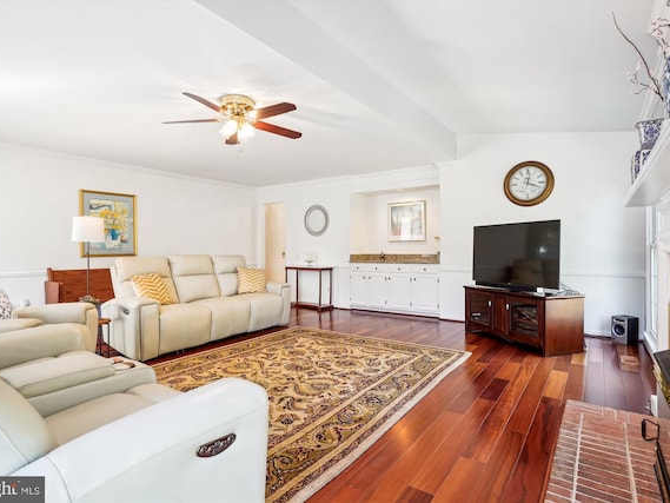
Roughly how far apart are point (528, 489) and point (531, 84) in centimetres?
293

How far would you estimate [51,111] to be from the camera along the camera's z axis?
316 centimetres

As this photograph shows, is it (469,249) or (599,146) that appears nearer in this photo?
(599,146)

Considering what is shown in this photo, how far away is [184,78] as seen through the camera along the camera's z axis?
8.26ft

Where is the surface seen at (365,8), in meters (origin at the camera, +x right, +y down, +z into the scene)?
(0.18, -1.44, 2.15)

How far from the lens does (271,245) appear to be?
796cm

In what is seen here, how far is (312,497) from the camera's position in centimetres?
157

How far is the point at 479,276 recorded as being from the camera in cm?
446

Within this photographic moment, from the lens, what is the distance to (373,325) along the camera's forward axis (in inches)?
195

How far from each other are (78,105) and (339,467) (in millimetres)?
3359

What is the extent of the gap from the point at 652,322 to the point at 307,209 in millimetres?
5096

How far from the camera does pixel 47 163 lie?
14.8 ft

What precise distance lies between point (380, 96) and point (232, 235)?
450 centimetres

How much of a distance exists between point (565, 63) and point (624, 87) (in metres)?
0.76

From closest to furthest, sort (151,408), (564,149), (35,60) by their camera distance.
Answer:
(151,408) → (35,60) → (564,149)

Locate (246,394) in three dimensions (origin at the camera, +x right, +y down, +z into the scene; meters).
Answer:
(-0.28, 0.45, 1.16)

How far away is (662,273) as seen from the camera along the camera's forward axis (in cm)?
225

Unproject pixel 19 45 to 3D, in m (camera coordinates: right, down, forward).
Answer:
(-1.81, -1.18, 2.10)

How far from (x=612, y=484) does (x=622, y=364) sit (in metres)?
2.08

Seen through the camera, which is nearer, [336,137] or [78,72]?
[78,72]

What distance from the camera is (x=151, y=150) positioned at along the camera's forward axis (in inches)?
174

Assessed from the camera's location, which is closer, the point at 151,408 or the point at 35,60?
the point at 151,408

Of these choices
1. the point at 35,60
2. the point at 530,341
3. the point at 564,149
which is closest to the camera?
the point at 35,60
